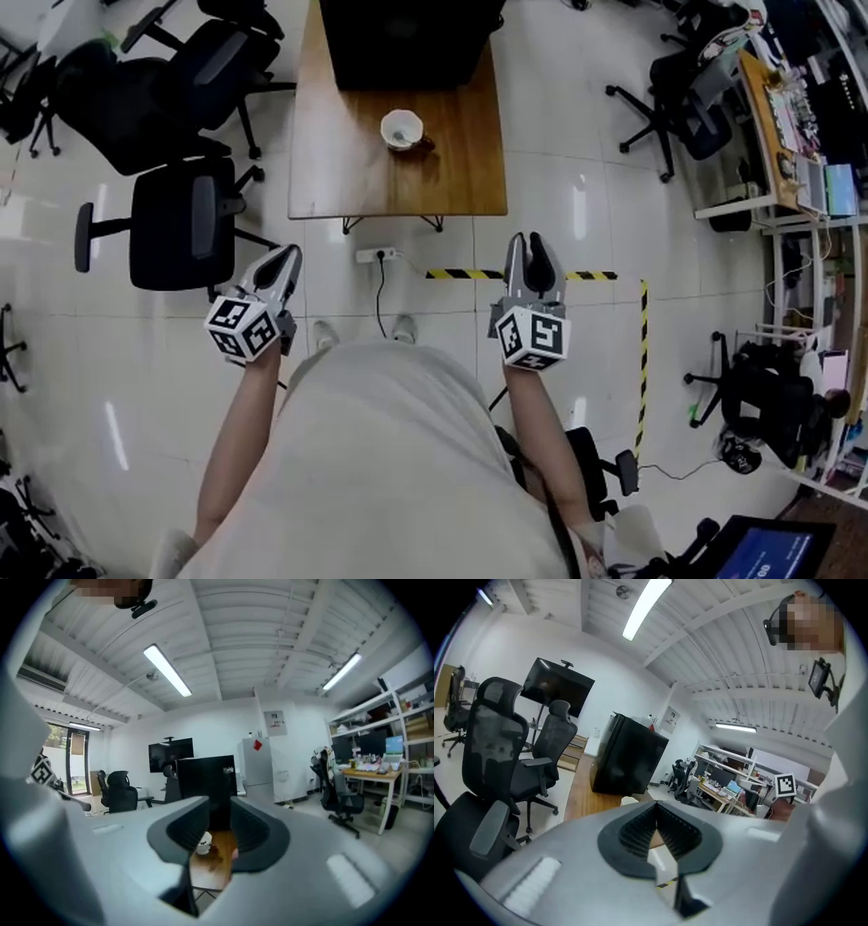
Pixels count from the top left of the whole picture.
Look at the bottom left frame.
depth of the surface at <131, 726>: 2.880 metres.
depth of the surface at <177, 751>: 2.105 metres.
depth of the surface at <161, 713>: 2.731 metres.
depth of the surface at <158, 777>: 2.458 metres.
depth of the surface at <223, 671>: 1.749 metres.
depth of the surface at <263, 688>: 2.183 metres.
